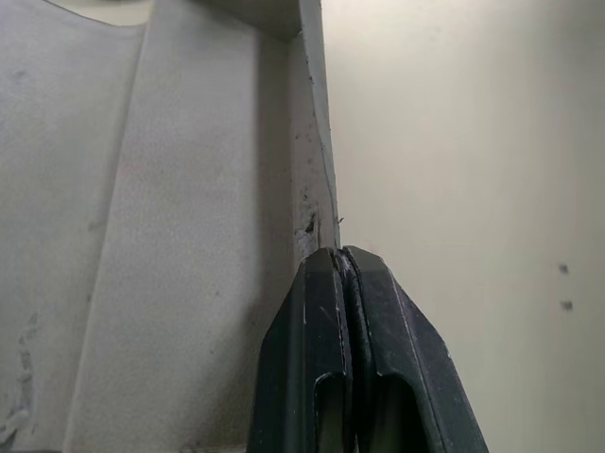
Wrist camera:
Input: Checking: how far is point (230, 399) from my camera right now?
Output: Roughly 0.083 meters.
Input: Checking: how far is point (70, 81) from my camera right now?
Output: Roughly 0.139 meters.
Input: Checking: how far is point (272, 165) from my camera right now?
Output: Roughly 0.119 meters.
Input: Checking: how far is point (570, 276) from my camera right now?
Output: Roughly 0.117 meters.
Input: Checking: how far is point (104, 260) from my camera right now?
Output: Roughly 0.105 meters.
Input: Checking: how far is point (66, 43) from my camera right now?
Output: Roughly 0.140 meters.
